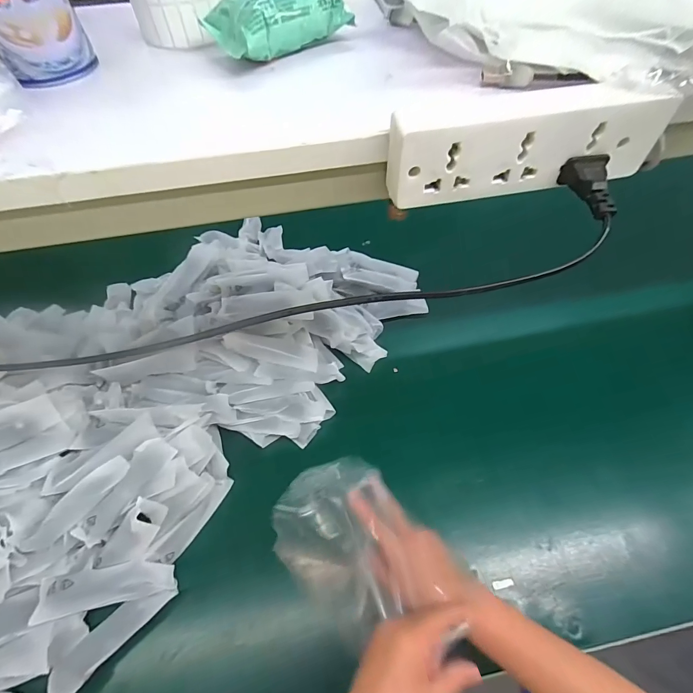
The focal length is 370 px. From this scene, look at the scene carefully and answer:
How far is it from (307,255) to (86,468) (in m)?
0.49

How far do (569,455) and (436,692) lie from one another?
1.37 m

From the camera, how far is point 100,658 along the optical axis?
1.487 feet

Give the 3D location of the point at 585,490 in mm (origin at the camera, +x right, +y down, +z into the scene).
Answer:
(893, 538, 1368)

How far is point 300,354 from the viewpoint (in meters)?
0.61

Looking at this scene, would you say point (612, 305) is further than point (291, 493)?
Yes

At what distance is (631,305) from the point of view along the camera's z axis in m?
1.12

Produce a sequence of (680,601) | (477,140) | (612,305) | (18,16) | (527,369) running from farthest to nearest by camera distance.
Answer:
(527,369) → (612,305) → (680,601) → (18,16) → (477,140)

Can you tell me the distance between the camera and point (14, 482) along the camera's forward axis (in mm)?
491

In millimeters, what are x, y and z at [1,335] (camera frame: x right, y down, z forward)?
(-629, -20, 673)

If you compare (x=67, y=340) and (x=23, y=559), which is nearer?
(x=23, y=559)

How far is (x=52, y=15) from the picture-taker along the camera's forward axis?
0.25 meters

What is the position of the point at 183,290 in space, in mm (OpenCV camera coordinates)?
(-310, -106, 697)

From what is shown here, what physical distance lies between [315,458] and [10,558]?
44.7 cm

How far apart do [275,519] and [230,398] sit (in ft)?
0.69

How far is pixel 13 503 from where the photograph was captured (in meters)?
0.48

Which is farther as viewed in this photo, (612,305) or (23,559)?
(612,305)

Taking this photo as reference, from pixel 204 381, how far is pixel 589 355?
4.192 feet

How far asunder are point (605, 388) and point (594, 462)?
0.932ft

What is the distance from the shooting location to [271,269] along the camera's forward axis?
0.67m

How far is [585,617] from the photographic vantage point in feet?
1.56

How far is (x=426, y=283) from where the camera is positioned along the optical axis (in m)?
0.73

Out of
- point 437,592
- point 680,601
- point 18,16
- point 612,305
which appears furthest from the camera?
point 612,305
